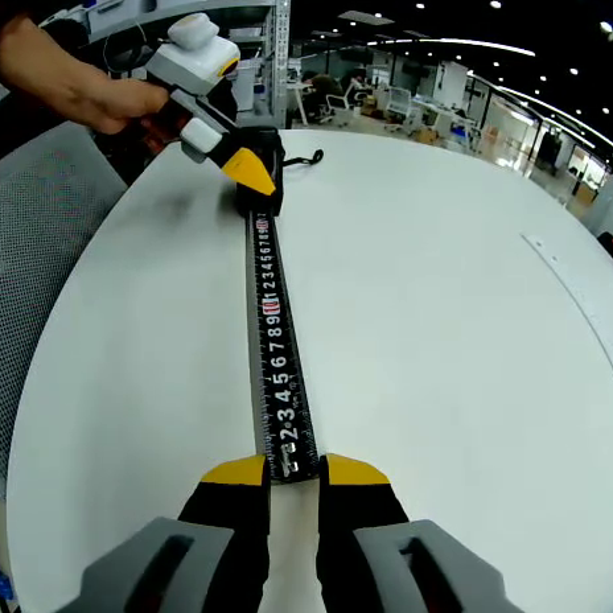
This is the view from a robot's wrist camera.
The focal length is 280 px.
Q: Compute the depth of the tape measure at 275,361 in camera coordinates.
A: About 144 mm from the camera.
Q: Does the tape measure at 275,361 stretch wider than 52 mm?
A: No
